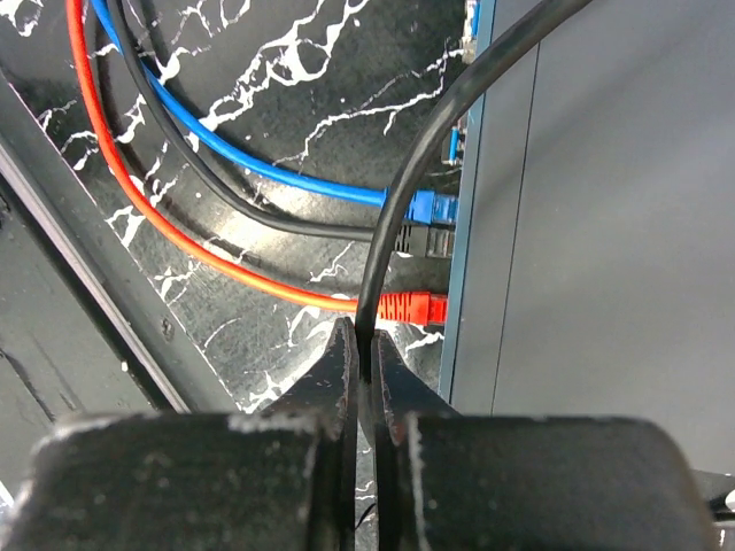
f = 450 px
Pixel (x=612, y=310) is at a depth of 0.154m.
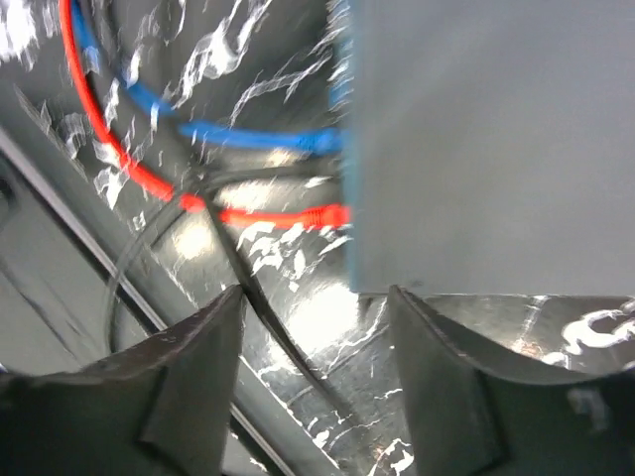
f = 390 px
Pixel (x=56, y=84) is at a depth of 0.275m.
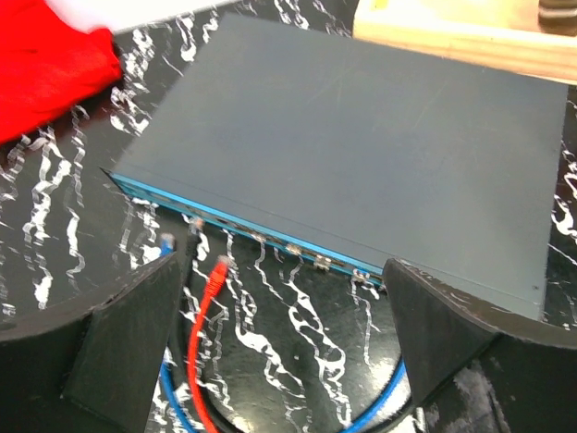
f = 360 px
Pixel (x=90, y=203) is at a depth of 0.433m.
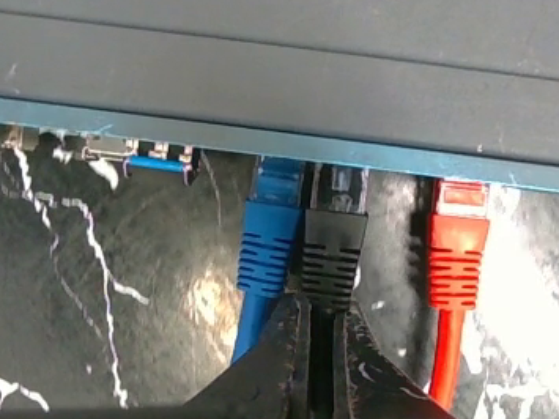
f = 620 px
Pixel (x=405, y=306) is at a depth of 0.159m.
